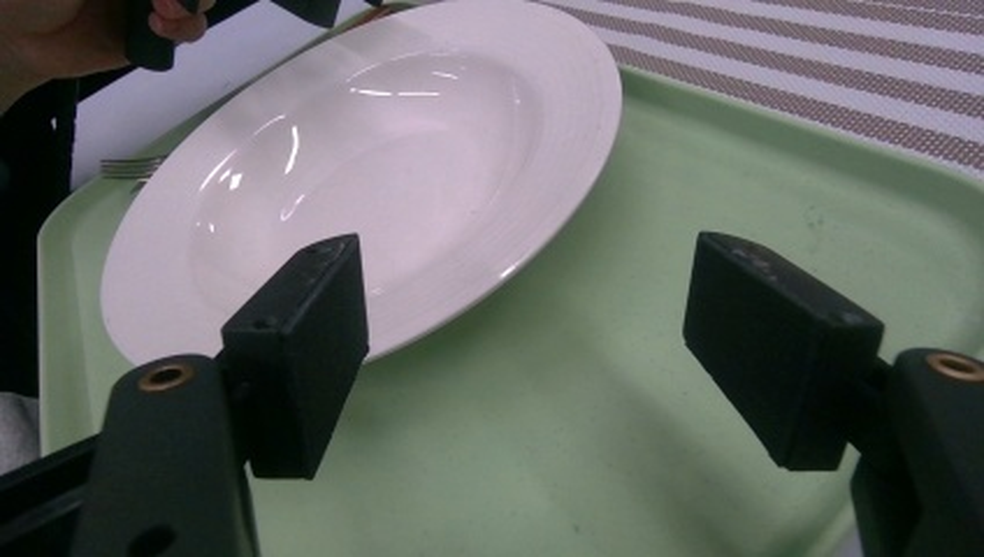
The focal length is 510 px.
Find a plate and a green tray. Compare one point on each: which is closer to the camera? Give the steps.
Plate: pixel (421, 138), depth: about 25.1 cm
Green tray: pixel (544, 437), depth: about 13.9 cm
Depths: 13.9 < 25.1
Answer: green tray
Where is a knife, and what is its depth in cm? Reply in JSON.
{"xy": [149, 47], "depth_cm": 27.7}
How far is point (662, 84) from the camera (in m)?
0.205
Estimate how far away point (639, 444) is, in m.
0.131
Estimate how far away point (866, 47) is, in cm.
20.2
